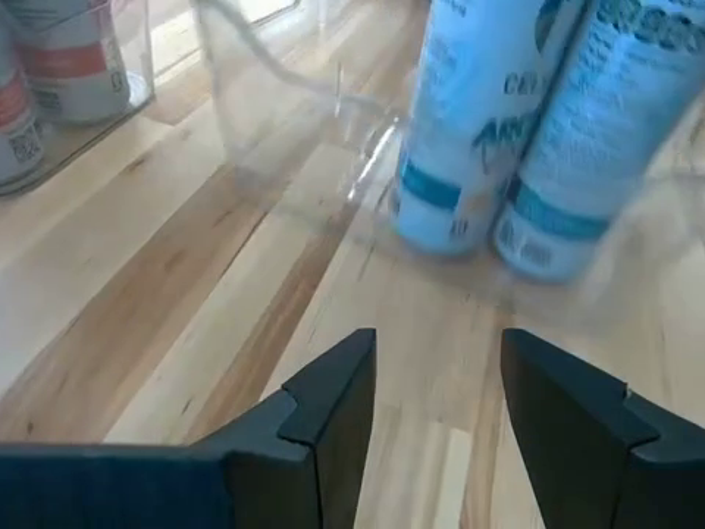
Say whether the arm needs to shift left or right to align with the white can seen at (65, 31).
left
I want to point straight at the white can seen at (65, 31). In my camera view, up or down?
up
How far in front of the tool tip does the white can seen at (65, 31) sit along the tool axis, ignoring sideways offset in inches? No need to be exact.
7 in
